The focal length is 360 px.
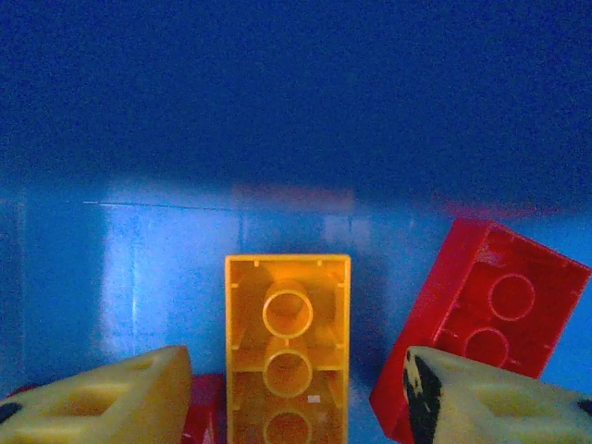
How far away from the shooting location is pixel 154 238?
115 mm

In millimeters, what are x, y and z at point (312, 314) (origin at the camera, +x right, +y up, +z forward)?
(5, -23, 90)

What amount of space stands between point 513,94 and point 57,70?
0.462 feet

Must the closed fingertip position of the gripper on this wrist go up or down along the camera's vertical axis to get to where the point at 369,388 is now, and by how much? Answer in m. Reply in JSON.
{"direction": "down", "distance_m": 0.020}

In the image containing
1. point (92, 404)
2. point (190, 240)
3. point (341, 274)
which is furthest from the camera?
point (190, 240)

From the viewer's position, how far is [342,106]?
4.38 inches

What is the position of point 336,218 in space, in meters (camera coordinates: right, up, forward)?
(0.014, 0.001, 0.117)

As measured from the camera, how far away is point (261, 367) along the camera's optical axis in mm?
94

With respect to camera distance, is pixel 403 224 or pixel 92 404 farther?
pixel 403 224

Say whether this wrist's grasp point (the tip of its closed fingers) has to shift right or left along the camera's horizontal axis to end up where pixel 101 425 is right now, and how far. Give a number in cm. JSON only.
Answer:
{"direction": "left", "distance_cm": 3.2}

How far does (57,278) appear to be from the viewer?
0.115 metres

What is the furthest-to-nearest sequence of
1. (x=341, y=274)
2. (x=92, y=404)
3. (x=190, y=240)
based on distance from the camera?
(x=190, y=240), (x=341, y=274), (x=92, y=404)

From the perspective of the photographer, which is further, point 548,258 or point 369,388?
point 369,388

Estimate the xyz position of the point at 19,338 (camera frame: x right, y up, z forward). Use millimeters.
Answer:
(-87, -37, 115)

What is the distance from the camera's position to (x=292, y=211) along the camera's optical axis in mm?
116

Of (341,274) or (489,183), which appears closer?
(341,274)

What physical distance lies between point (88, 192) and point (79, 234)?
0.014 metres

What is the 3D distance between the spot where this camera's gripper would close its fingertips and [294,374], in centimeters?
0.6

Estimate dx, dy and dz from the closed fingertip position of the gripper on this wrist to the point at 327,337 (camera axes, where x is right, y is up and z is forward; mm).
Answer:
(9, 3, 9)

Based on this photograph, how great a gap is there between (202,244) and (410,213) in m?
0.068

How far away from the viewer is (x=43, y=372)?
0.381 ft

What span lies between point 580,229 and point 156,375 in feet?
0.442

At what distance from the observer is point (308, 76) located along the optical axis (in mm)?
110

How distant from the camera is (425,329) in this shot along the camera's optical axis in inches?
4.20

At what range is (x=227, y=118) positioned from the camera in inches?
4.38

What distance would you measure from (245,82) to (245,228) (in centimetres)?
4.5

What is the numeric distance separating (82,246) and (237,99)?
6.7 centimetres
